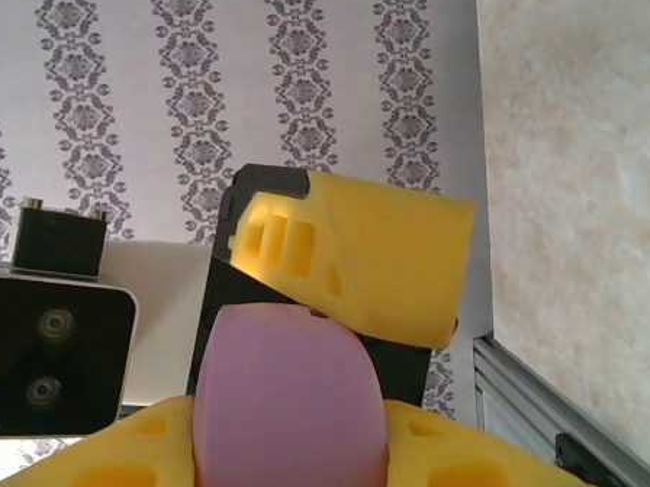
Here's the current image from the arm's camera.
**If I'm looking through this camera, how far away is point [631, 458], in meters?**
I'd say 0.513 m.

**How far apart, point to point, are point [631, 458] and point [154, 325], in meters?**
The distance is about 0.491 m.

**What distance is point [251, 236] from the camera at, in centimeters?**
Point [251, 236] sits about 13.3 cm away.

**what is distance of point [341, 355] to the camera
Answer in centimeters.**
Approximately 8.9 cm.

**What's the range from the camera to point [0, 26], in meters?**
0.631 m from the camera.

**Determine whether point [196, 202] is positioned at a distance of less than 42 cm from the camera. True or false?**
False

